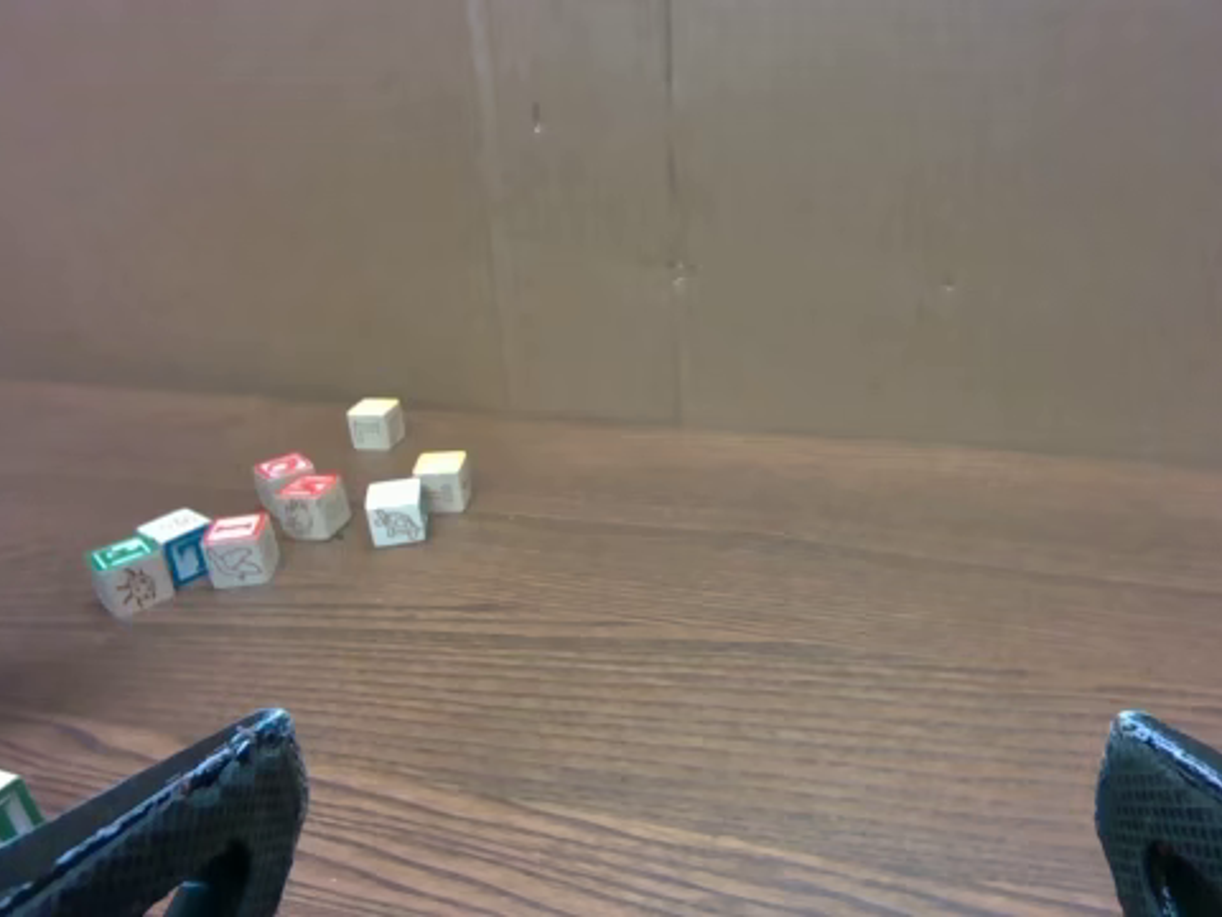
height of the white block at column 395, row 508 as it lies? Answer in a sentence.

The white block at column 395, row 508 rises 0.031m from the table.

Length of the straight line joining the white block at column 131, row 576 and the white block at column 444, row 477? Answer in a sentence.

Going straight from the white block at column 131, row 576 to the white block at column 444, row 477 covers 0.174m.

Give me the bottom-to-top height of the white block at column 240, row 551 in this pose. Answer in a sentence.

The white block at column 240, row 551 stands 0.032m high.

